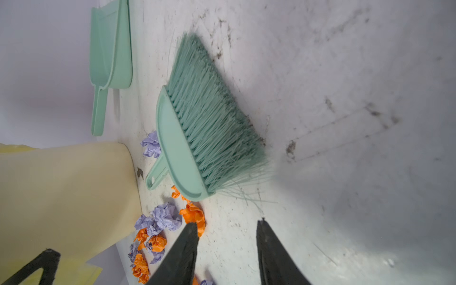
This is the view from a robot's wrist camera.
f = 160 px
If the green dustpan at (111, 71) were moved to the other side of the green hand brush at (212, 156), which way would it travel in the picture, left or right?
Right.
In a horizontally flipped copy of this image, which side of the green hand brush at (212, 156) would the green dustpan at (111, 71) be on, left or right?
Right.
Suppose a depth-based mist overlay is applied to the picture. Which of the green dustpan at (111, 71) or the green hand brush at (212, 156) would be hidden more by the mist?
The green dustpan.
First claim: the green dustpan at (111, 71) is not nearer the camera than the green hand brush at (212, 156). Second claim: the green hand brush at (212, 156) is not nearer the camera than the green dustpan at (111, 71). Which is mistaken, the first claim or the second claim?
The second claim.
